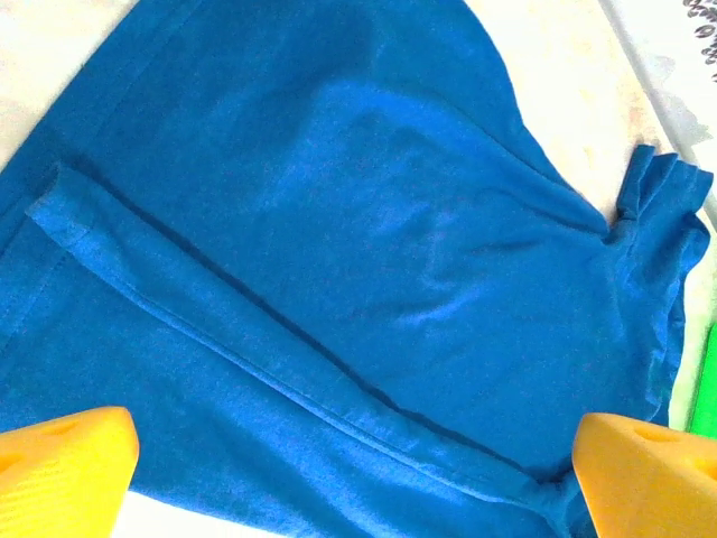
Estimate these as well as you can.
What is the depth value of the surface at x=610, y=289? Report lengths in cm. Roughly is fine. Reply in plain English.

Estimated at 42 cm.

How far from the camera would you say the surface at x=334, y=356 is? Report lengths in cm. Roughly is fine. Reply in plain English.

Maybe 26 cm.

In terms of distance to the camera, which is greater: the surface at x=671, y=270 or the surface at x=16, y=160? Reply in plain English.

I'd go with the surface at x=671, y=270.

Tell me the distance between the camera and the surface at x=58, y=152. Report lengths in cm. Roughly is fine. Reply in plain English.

The depth is 17 cm.

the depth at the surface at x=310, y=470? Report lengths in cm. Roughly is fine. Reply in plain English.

Roughly 25 cm from the viewpoint.

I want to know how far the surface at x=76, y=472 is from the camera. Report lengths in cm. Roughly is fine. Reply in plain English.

Looks like 8 cm.

